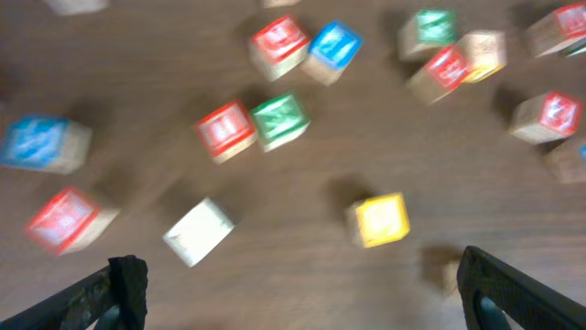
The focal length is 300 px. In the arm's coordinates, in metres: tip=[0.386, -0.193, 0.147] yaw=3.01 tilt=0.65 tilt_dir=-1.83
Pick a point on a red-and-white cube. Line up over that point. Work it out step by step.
Red-and-white cube: pixel (226, 131)
Where the gripper would land: (273, 240)
Error right in the image ~ -0.038 m
Error up in the image ~ 0.082 m
Image right, in the arm's axes = (cos(yaw), sin(yaw)) = (cos(3.01), sin(3.01)) = (-0.991, 0.131)
Image up, in the arm's axes = (-sin(yaw), cos(yaw)) = (-0.131, -0.991)
Move = error right * image right + error up * image up = -0.038 * (-0.991, 0.131) + 0.082 * (-0.131, -0.991) = (0.027, -0.086) m
New position = tip + move = (0.386, -0.193) + (0.027, -0.086) = (0.413, -0.279) m
Length of the move = sqrt(0.027**2 + (-0.086)**2) = 0.090 m
Lined up before the move (within 0.02 m)? 0.090 >= 0.02, so no
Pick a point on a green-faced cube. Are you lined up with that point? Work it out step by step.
Green-faced cube: pixel (281, 120)
Where the gripper would land: (273, 240)
Error right in the image ~ 0.003 m
Error up in the image ~ 0.092 m
Image right, in the arm's axes = (cos(yaw), sin(yaw)) = (cos(3.01), sin(3.01)) = (-0.991, 0.131)
Image up, in the arm's axes = (-sin(yaw), cos(yaw)) = (-0.131, -0.991)
Move = error right * image right + error up * image up = 0.003 * (-0.991, 0.131) + 0.092 * (-0.131, -0.991) = (-0.015, -0.091) m
New position = tip + move = (0.386, -0.193) + (-0.015, -0.091) = (0.371, -0.284) m
Length of the move = sqrt((-0.015)**2 + (-0.091)**2) = 0.092 m
Lined up (within 0.02 m)? 0.092 >= 0.02, so no
